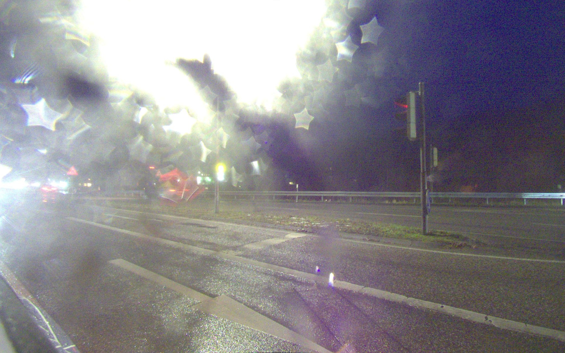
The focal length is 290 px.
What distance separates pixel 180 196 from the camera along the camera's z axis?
2286 cm

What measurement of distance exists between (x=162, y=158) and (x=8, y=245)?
26370 millimetres

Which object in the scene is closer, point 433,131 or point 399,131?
point 433,131

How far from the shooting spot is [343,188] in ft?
78.3

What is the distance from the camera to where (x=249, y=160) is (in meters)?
45.6

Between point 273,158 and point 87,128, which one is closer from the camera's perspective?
point 87,128

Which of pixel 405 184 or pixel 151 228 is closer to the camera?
pixel 151 228

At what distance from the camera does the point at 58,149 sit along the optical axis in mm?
25113

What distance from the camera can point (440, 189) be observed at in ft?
66.7

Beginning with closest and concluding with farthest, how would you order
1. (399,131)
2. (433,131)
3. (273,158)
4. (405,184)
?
1. (433,131)
2. (399,131)
3. (405,184)
4. (273,158)

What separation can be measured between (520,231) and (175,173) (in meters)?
30.8

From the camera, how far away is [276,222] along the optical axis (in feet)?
30.7

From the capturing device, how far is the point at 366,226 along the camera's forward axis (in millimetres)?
8064

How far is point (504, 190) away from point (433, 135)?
62.2 feet

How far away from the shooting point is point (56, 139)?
25.0 metres

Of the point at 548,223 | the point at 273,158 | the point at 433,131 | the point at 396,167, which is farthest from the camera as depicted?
the point at 273,158

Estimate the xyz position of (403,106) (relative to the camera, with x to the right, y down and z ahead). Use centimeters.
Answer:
(318, -170, 745)

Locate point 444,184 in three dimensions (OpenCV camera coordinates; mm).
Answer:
(12784, 686, 22603)

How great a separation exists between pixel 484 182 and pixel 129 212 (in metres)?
23.2

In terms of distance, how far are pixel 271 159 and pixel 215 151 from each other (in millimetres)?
42324

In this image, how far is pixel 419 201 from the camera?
66.1 feet

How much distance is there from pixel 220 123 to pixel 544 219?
12.2 m

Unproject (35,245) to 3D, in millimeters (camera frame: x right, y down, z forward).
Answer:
(-5737, 1612, 6946)
